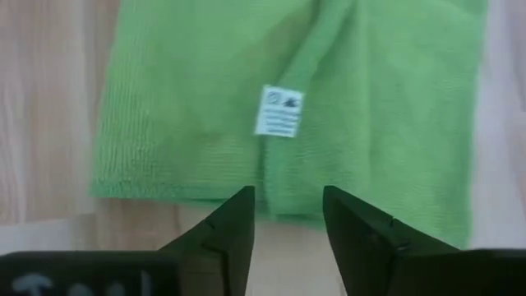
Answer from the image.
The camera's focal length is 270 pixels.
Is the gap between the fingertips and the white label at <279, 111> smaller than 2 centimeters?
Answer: No.
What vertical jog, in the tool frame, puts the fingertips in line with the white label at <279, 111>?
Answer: 2.7 centimeters up.
